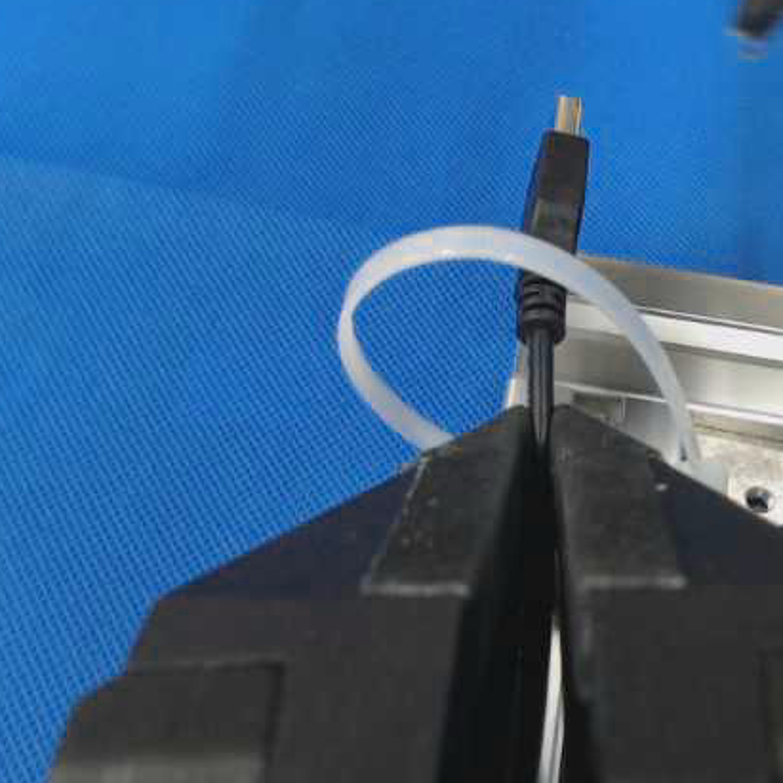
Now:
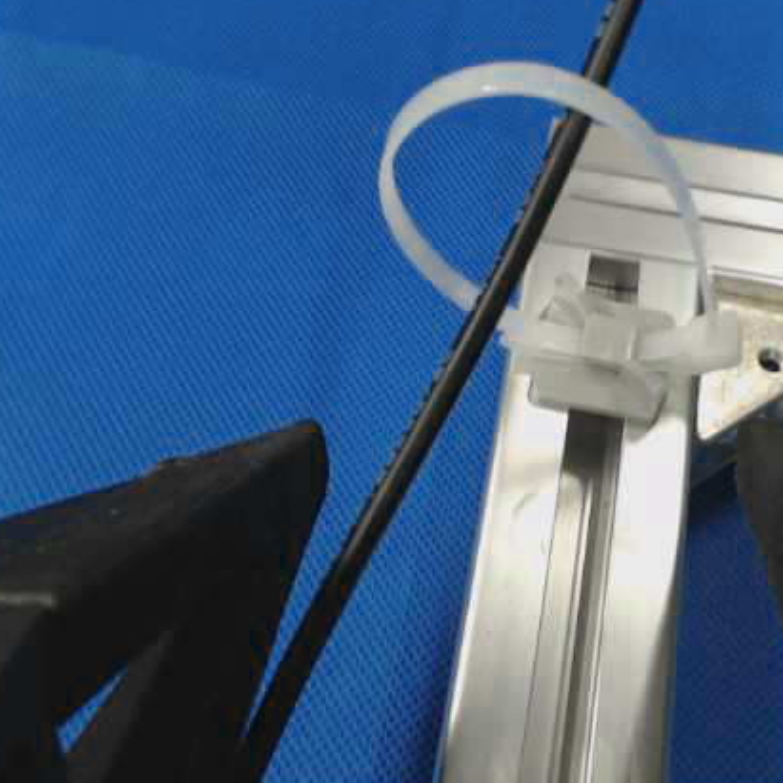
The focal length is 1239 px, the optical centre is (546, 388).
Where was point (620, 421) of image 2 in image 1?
hidden
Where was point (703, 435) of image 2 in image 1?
hidden
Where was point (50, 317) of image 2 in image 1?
[19, 450]
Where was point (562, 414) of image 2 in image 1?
hidden
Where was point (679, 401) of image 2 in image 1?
hidden
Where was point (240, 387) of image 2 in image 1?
[214, 523]
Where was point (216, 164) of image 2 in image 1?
[194, 288]
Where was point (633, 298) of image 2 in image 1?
hidden
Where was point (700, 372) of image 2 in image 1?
hidden
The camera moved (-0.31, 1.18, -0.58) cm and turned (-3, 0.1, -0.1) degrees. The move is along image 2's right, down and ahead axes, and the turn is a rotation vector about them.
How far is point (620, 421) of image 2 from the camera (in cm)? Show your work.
Match in image 1: hidden, so can't triangulate
Depth by eye ~ 18.3 cm
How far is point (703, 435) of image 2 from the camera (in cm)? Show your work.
Match in image 1: hidden, so can't triangulate
Depth by eye ~ 19.1 cm
